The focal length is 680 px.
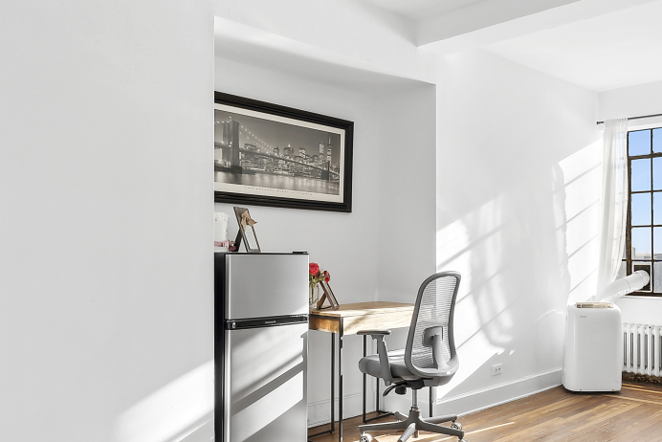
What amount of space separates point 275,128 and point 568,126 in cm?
281

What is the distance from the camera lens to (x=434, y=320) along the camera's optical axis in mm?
4010

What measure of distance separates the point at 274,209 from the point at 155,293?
1332mm

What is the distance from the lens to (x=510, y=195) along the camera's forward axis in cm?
530

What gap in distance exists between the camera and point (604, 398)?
5138 millimetres

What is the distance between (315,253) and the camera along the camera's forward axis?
15.7 feet

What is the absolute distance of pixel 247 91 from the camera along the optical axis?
14.7 feet

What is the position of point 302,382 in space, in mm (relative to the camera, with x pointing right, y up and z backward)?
(-135, -897, -3845)

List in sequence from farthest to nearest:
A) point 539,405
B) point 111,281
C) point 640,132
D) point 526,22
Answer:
point 640,132 > point 539,405 > point 526,22 > point 111,281

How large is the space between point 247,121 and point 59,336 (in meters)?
1.84

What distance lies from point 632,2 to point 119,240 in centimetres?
285

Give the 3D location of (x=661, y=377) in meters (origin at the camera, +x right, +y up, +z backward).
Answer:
(2.91, -1.38, -5.55)

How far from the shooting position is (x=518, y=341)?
536 centimetres

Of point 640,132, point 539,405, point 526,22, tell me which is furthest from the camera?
point 640,132

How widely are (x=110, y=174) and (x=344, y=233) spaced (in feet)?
6.61

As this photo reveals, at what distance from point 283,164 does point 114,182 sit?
1.48 metres

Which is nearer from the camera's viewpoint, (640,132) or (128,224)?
(128,224)

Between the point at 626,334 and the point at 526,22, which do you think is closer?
the point at 526,22

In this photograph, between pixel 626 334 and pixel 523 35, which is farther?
pixel 626 334

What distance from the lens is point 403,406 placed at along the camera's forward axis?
15.7 ft

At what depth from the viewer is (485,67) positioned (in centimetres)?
517

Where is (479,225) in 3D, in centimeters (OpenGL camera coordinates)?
(113, -3, -503)

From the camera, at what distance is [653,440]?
390 cm
